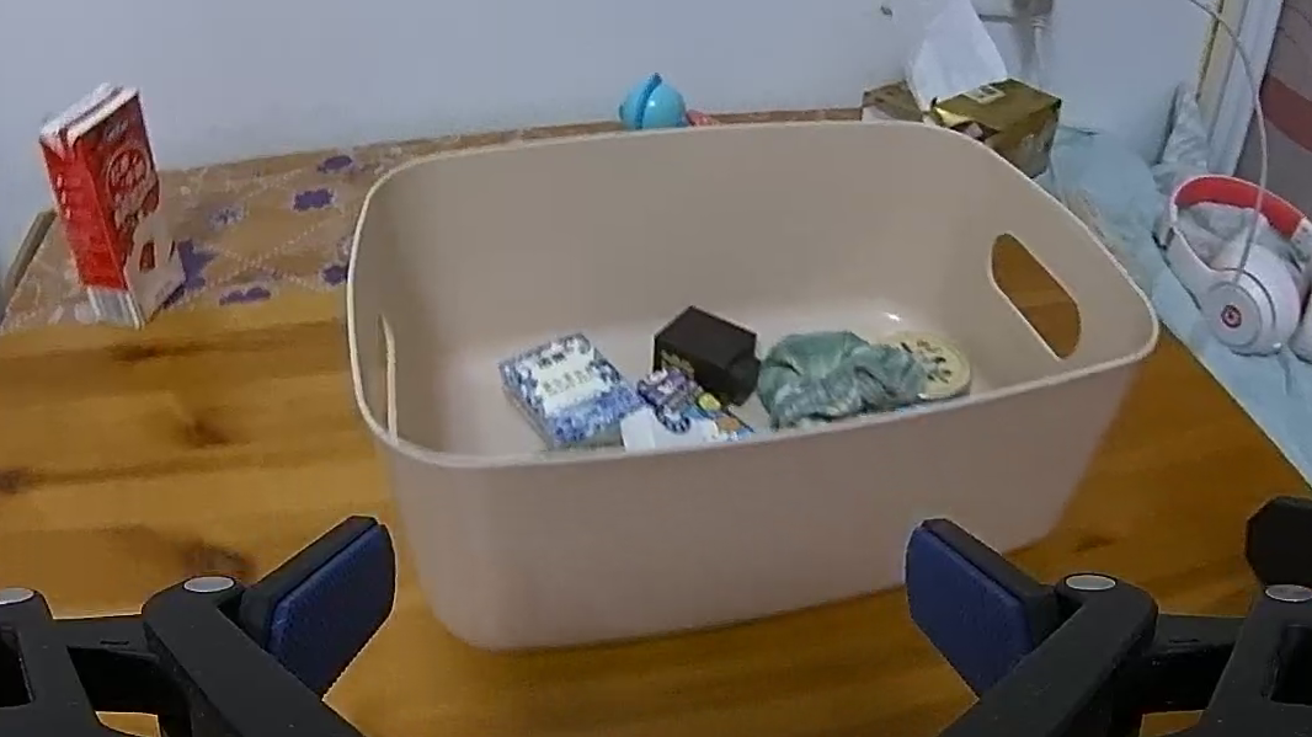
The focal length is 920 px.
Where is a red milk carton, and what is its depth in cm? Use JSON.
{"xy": [104, 203], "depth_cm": 43.5}
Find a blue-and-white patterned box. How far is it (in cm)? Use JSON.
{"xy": [565, 384], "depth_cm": 41.9}
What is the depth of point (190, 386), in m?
0.445
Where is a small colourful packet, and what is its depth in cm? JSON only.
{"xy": [682, 412], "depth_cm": 40.1}
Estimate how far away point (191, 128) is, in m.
0.647
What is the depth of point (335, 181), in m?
0.630
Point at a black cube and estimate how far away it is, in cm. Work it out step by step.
Location: (707, 351)
Endpoints: (662, 327), (757, 379)
Size in pixels = sqrt((757 - 662)^2 + (379 - 327)^2) = 108 px
Physical size: about 5.1 cm
Distance from the camera = focal length * physical size / size in pixels = 920 * 5.1 / 108 = 43.4 cm
